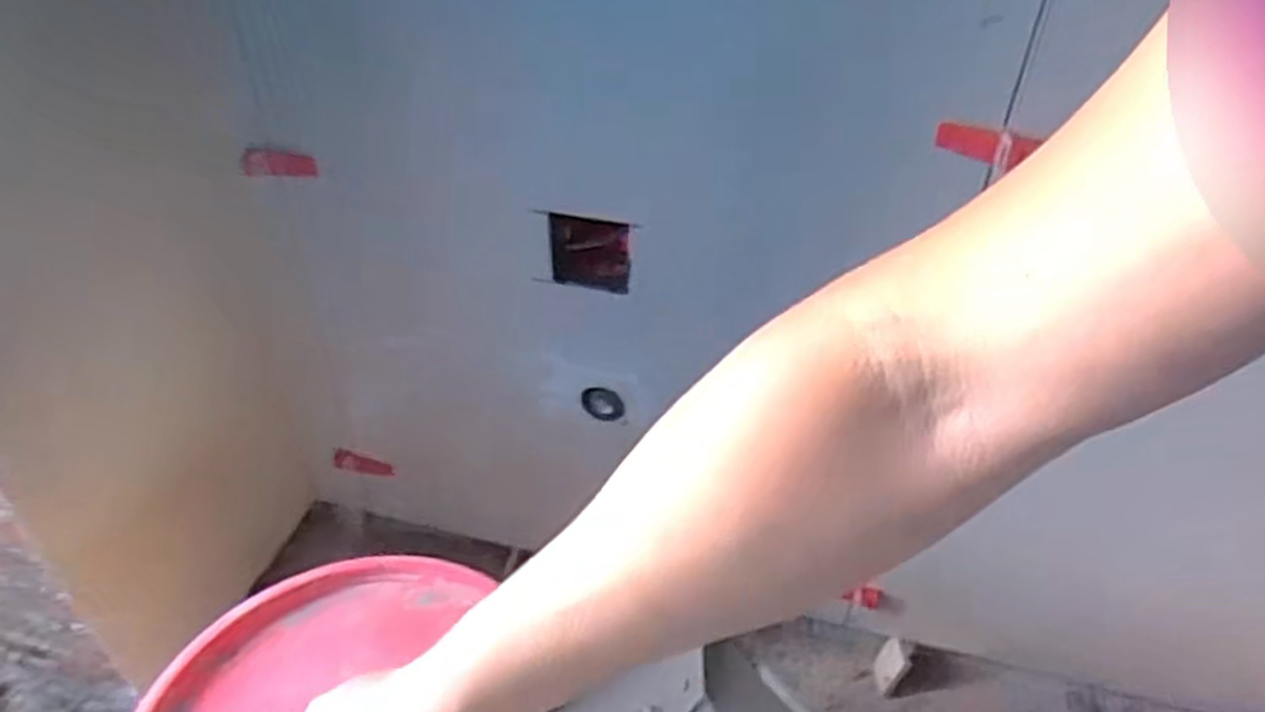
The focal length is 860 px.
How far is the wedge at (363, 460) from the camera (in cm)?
103.8
